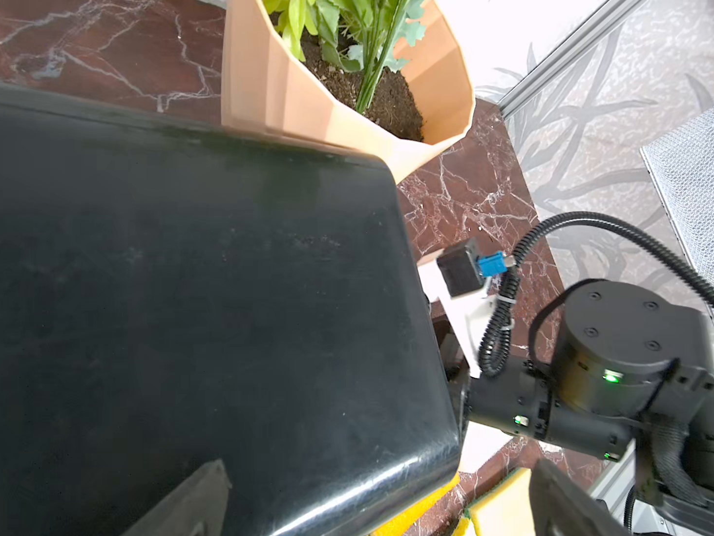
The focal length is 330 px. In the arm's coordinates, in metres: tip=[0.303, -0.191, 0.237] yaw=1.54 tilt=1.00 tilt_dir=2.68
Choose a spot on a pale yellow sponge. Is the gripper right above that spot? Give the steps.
Pale yellow sponge: at (500, 514)
Going straight down, the gripper lands at: (318, 469)
Error right in the picture ≈ 0.312 m
Error up in the picture ≈ -0.064 m
Picture right, in the arm's axes = (cos(yaw), sin(yaw)) = (cos(1.54), sin(1.54)) = (0.031, 1.000)
Picture up, in the arm's axes = (-sin(yaw), cos(yaw)) = (-1.000, 0.031)
Move = error right × picture right + error up × picture up = 0.312 × (0.031, 1.000) + (-0.064) × (-1.000, 0.031) = (0.074, 0.310) m
Goal = tip + move = (0.303, -0.191) + (0.074, 0.310) = (0.377, 0.119) m
Length of the move = √(0.074² + 0.310²) = 0.319 m
Lined up (within 0.02 m)? 0.319 ≥ 0.02, so no
